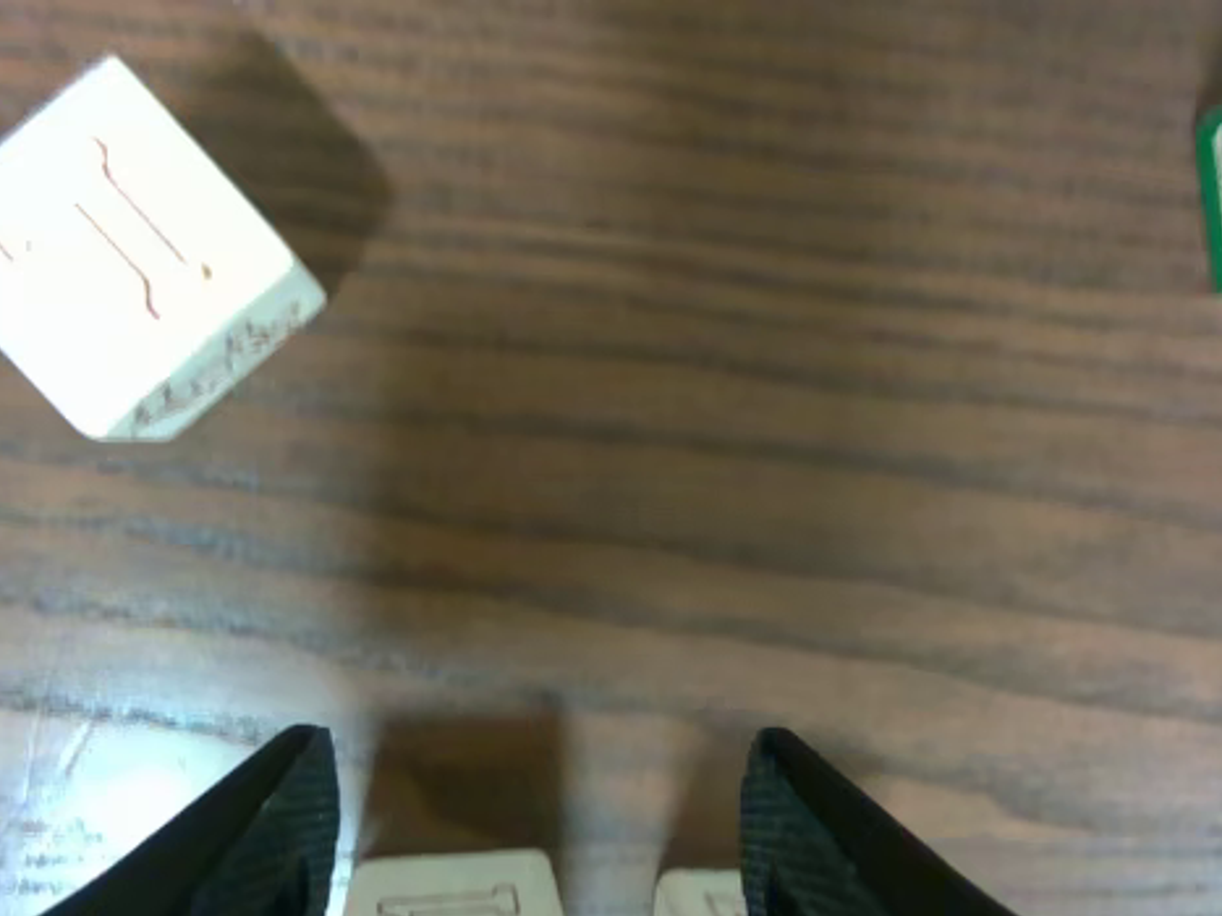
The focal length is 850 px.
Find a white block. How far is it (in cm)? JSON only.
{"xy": [459, 898], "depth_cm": 11.4}
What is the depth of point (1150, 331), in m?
0.14
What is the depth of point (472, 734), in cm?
12.6
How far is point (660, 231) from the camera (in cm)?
12.7
